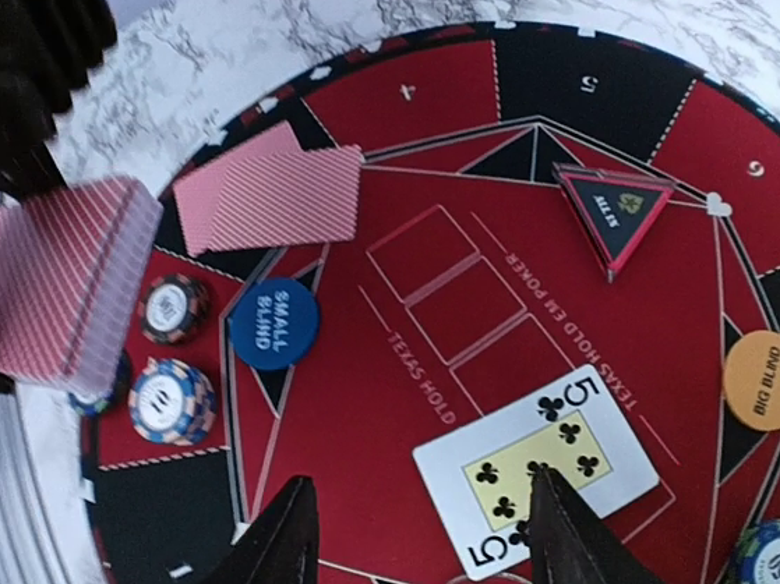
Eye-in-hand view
Query: If a loop walks image rows from top to bottom, which of the card at (568,425) or the blue disc at (278,314) does it hit last?
Result: the card
Query: Suppose the orange disc at (763,370) gets towed away from the blue disc at (278,314). Which side of the orange disc at (763,370) is at the front, right or left?
Result: right
Query: An arrow drawn on the photo from the blue disc at (278,314) to the card at (568,425) points which way horizontally, right or left?
Result: right
Query: After turning the printed photo 180 degrees, which side of the card at (568,425) is the orange disc at (763,370) on, left or right?
Result: left
